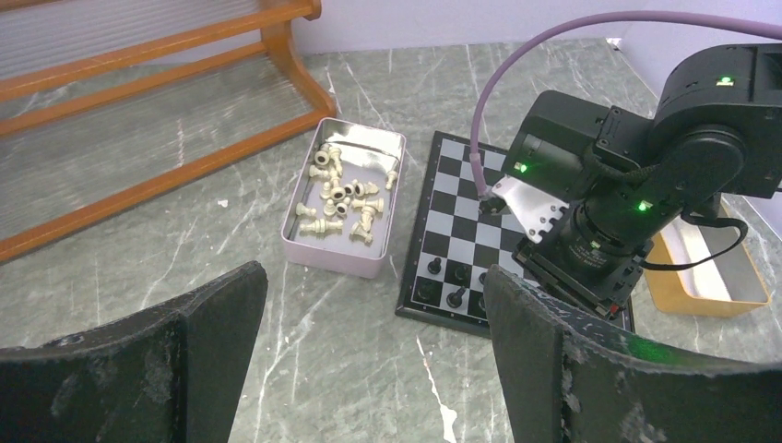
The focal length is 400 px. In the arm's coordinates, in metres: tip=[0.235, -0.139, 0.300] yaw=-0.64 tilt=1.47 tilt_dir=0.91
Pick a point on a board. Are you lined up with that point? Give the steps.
Board: pixel (460, 235)
Where the gripper would land if it went straight down: (334, 401)
Gap right in the image ≈ 0.138 m
Gap up in the image ≈ 0.193 m
Image right, in the arm's axes = (cos(yaw), sin(yaw)) = (cos(-0.64), sin(-0.64)) = (0.802, -0.597)
Image up, in the arm's axes = (-sin(yaw), cos(yaw)) = (0.597, 0.802)
Move = gap right × image right + gap up × image up = 0.138 × (0.802, -0.597) + 0.193 × (0.597, 0.802) = (0.226, 0.072) m
Target = tip + move = (0.235, -0.139) + (0.226, 0.072) = (0.461, -0.067) m
Length of the move = √(0.226² + 0.072²) = 0.237 m
Lined up (within 0.02 m)? 0.237 ≥ 0.02, so no
